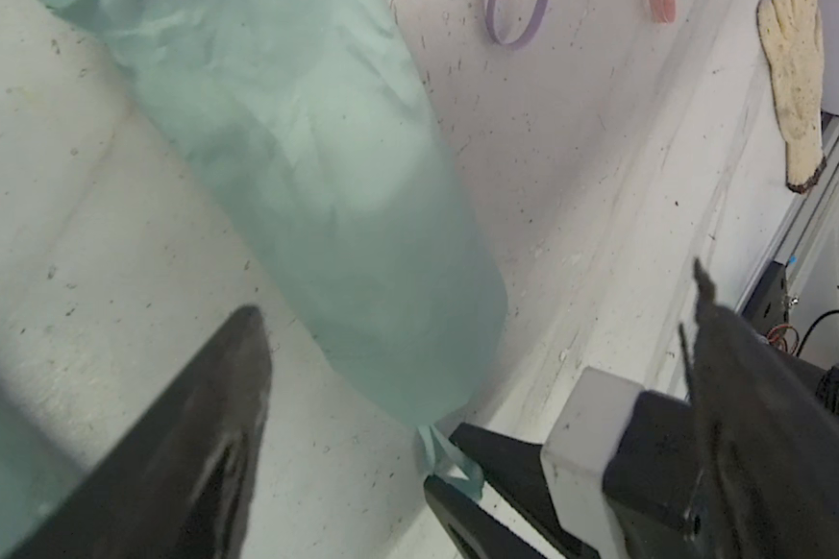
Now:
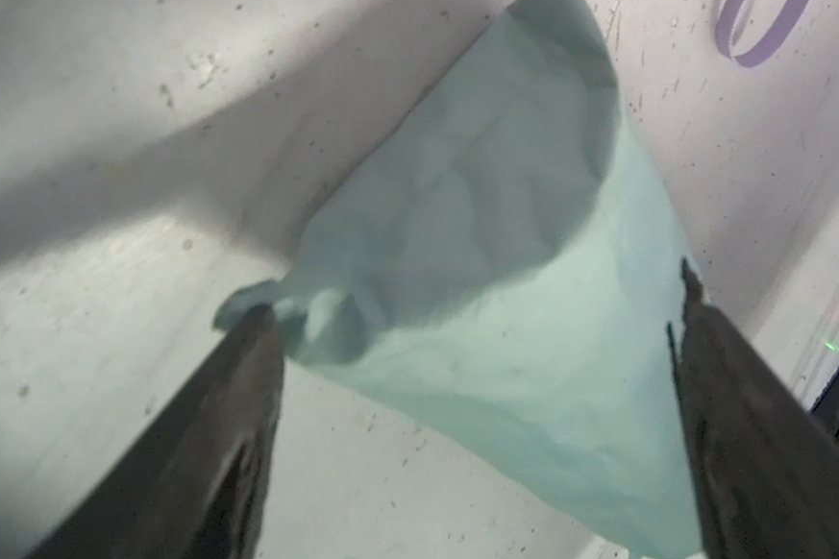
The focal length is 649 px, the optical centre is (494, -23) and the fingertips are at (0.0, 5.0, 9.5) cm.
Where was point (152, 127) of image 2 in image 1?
[47, 67]
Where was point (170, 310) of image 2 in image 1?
[64, 199]
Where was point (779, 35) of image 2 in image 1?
[537, 21]
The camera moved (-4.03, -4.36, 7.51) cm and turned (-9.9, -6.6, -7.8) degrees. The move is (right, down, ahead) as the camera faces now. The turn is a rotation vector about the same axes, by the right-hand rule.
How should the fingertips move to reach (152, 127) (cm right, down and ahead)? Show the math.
In image 1: (47, 67)
Lens distortion: small
Without the rotation = (47, 67) rotated by (9.9, 6.6, 7.8) degrees = (150, -100)
Parallax in y = -100 - 127 = -227 px
Pixels from centre = -100 - (-23) = -77 px
Depth = (focal length * move down - pixels from centre * move ahead) / parallax = (649 * (-4.36) - (-77) * 7.51) / (-227) = (-2829.64 - (-578.27)) / (-227) = -2251.37 / (-227) = 9.9 cm
Right of the camera: about -5.2 cm
Down from the camera: about 2.1 cm
From the fingertips = (right, down, depth) - fingertips = (-5.2, 2.1, 9.9) - (0.0, 5.0, 9.5) = (-5.2, -2.9, 0.4) cm
Between the fingers? no
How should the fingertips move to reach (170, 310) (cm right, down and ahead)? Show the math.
In image 1: (64, 199)
Lens distortion: small
Without the rotation = (64, 199) rotated by (9.9, 6.6, 7.8) degrees = (161, 21)
Parallax in y = 21 - 310 = -289 px
Pixels from centre = 21 - (-23) = 44 px
Depth = (focal length * move down - pixels from centre * move ahead) / parallax = (649 * (-4.36) - 44 * 7.51) / (-289) = (-2829.64 - 330.44) / (-289) = -3160.08 / (-289) = 10.9 cm
Right of the camera: about -5.4 cm
Down from the camera: about 5.3 cm
From the fingertips = (right, down, depth) - fingertips = (-5.4, 5.3, 10.9) - (0.0, 5.0, 9.5) = (-5.4, 0.3, 1.4) cm
Between the fingers? no
